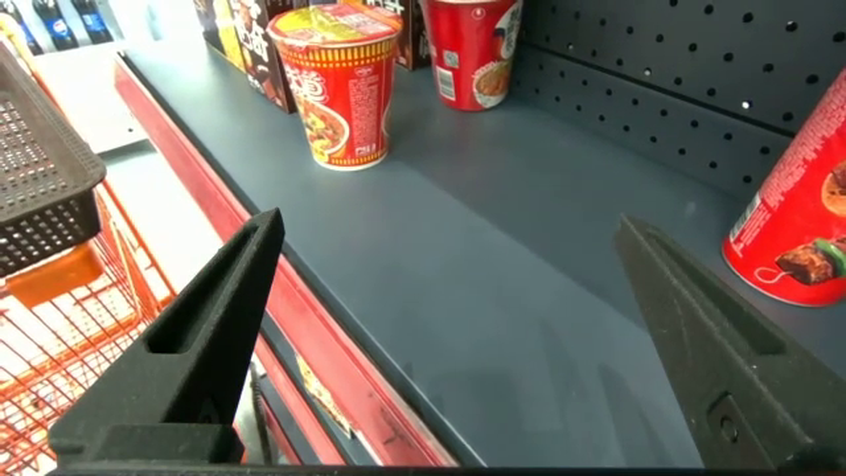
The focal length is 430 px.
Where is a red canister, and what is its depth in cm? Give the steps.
Position in the image: (471, 25)
Endpoints: (432, 55), (512, 55)
Size in the image = 512 − 432 = 80 px
True size ≈ 7.4 cm
Depth = focal length × true size / size in the image = 430 × 7.4 / 80 = 39.8 cm
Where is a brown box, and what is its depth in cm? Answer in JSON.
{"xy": [262, 64], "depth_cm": 41.0}
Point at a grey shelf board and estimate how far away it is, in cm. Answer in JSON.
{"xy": [451, 249], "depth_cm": 27.7}
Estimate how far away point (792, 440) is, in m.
0.064
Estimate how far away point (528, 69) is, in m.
0.435
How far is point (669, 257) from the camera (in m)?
0.101
